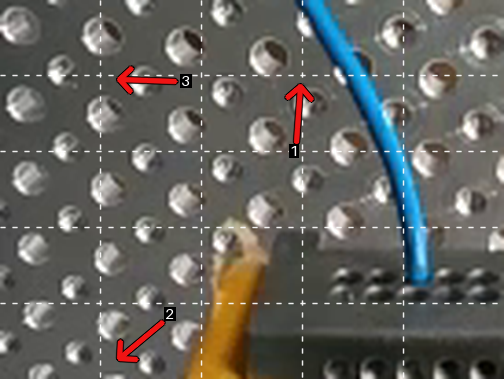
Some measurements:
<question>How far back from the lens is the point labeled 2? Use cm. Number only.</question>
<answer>30.9</answer>
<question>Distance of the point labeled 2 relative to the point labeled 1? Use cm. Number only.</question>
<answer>9.6</answer>
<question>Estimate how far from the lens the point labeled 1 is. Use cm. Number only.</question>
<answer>26.0</answer>
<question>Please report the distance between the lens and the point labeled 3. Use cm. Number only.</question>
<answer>27.2</answer>
